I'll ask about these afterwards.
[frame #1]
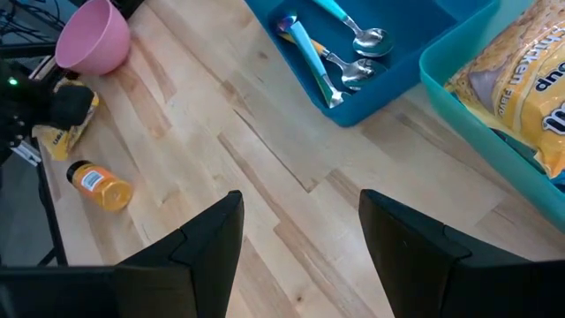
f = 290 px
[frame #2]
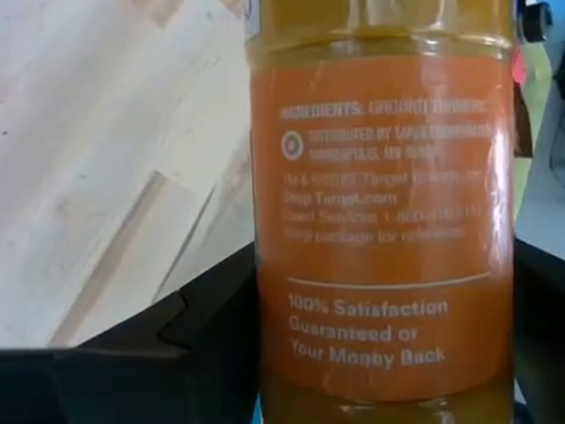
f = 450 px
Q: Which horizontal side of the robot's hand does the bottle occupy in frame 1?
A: Left.
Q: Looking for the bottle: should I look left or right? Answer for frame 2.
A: Right.
